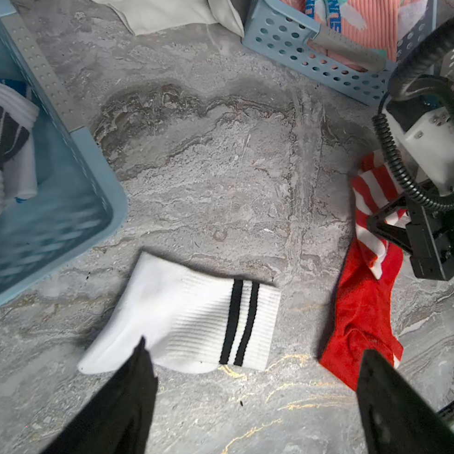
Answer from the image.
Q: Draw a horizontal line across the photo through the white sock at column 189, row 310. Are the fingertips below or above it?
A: Below.
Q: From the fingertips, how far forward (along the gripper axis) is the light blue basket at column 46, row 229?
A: 5.8 in.
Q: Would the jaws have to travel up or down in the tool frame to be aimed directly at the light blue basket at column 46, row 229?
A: Down.
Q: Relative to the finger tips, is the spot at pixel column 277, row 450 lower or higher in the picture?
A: Lower.
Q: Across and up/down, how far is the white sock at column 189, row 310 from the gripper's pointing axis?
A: Left by 2.4 in; down by 4.8 in.
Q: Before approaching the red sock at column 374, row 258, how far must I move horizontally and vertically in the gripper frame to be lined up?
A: Right by 5.0 in; down by 4.9 in.
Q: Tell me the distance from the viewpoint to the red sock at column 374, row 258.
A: 13.5 in.
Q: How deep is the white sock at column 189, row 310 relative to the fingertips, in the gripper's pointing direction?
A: 5.5 in.
